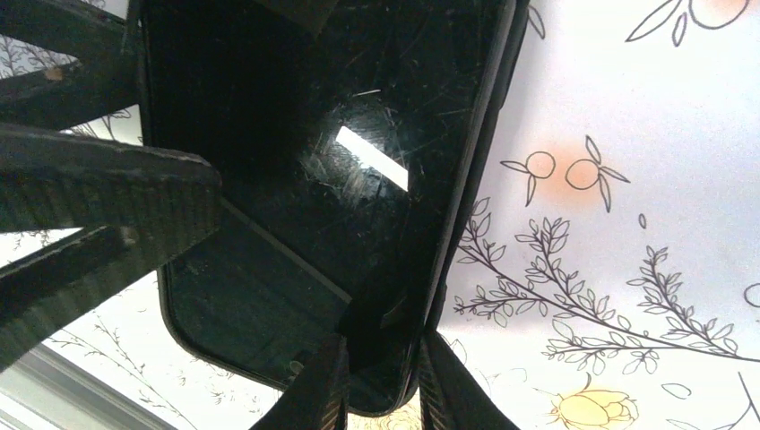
**Question:** Is the black phone found on the right side of the jaws from the camera's view?
**Answer:** No.

**Question:** What's the depth to the black phone, in m? A rough figure will do.
**Answer:** About 0.08 m.

**Question:** My camera shows the black phone; should I move up or down in this frame to point straight at it?
**Answer:** Up.

